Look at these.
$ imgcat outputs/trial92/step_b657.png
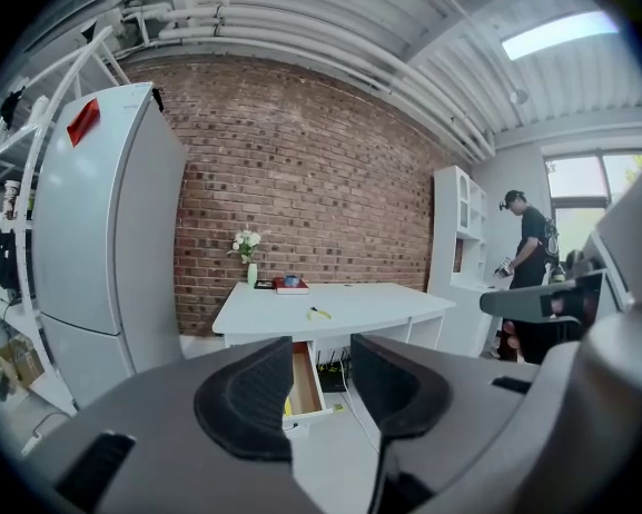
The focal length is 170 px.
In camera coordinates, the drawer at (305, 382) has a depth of 551 mm.
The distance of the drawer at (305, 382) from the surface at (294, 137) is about 1372 mm.
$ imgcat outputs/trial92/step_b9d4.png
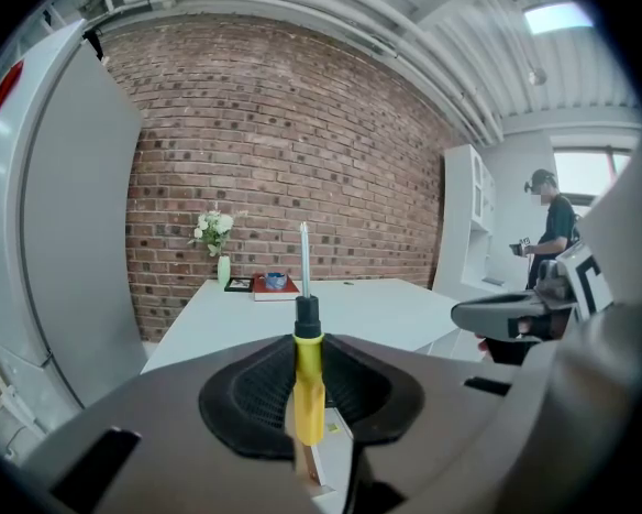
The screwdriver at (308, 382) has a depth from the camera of 96 mm.
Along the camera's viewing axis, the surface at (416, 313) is 600 mm out.
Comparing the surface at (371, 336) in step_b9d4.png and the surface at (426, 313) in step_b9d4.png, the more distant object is the surface at (426, 313) in step_b9d4.png.
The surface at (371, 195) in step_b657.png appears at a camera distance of 1263 mm.
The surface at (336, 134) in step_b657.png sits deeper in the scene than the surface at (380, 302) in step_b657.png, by 296 mm.
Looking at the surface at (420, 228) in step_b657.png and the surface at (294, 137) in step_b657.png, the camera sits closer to the surface at (294, 137) in step_b657.png.
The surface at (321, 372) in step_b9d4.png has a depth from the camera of 98 mm.
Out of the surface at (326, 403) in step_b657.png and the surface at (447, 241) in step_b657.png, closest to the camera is the surface at (326, 403) in step_b657.png.
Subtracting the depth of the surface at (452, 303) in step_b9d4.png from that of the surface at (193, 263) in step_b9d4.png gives -108 mm.
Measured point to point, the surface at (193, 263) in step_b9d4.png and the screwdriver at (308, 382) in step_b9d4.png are 782 mm apart.
